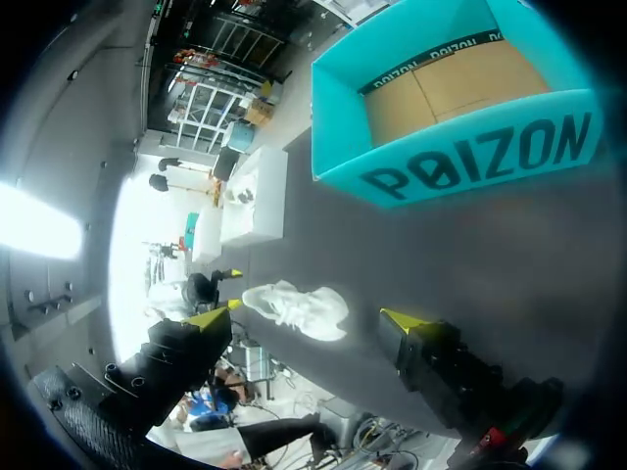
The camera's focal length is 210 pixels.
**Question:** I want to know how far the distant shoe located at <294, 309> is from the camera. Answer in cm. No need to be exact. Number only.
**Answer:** 37

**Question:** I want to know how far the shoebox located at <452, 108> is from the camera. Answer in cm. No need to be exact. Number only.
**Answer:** 22

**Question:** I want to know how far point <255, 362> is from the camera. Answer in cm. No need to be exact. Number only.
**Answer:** 187

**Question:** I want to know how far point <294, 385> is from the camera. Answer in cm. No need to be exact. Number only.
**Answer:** 167

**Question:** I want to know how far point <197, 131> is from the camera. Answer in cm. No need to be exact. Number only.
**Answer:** 365

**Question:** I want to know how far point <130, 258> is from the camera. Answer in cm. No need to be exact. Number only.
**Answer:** 332

